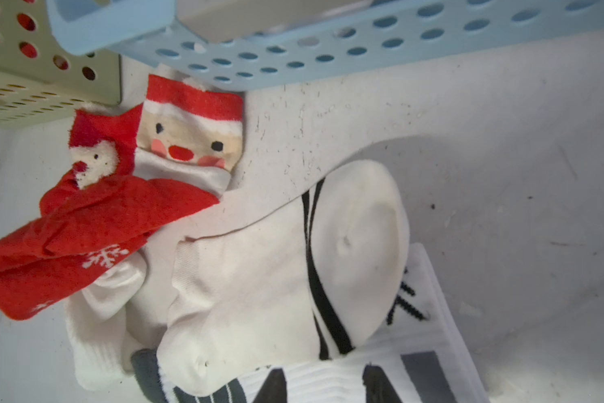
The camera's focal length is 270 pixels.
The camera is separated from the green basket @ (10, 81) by 16 centimeters.
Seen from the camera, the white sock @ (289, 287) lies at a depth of 14 centimeters.
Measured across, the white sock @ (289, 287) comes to 8 centimeters.
